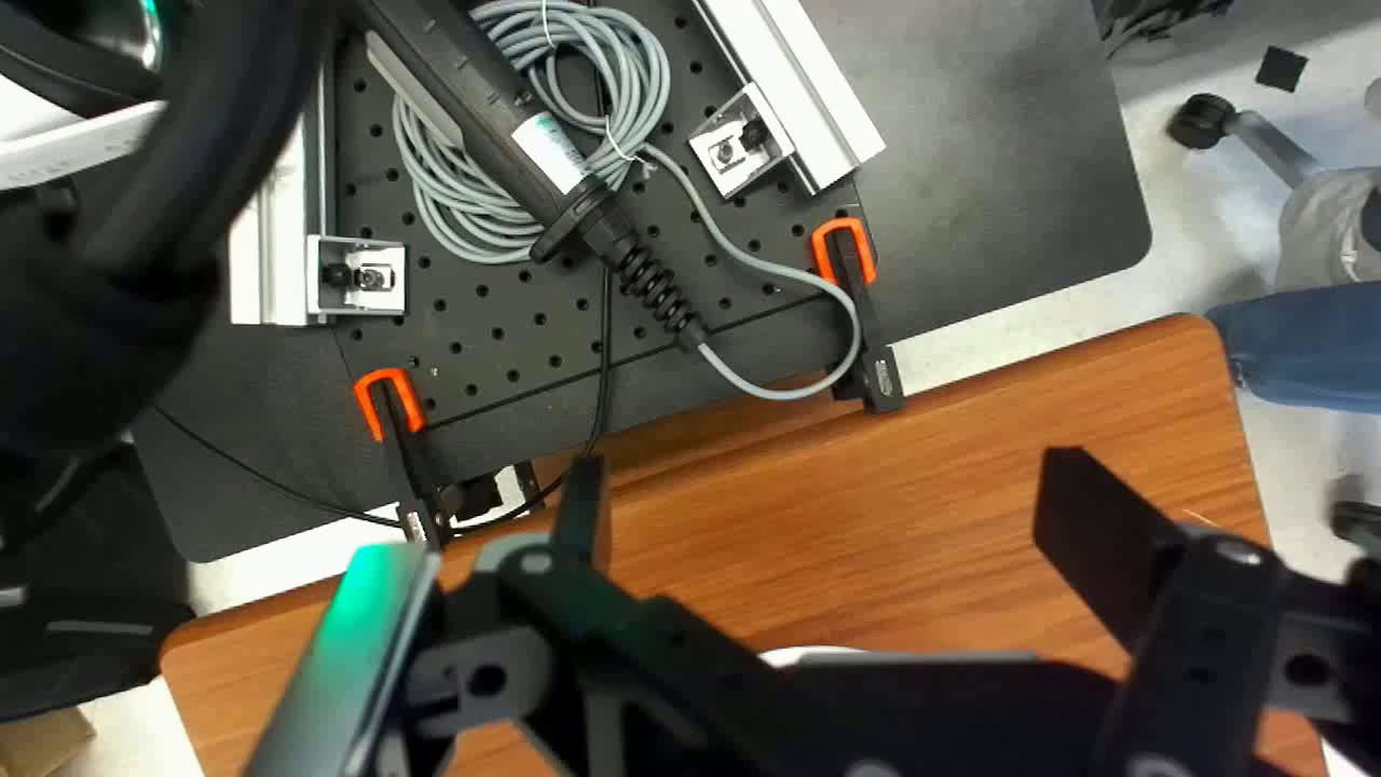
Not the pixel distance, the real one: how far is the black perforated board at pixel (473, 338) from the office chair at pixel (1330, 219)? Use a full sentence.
A straight line from the black perforated board at pixel (473, 338) to the office chair at pixel (1330, 219) would be 105.5cm long.
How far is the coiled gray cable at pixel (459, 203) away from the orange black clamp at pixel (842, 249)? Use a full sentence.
A straight line from the coiled gray cable at pixel (459, 203) to the orange black clamp at pixel (842, 249) would be 20.7cm long.
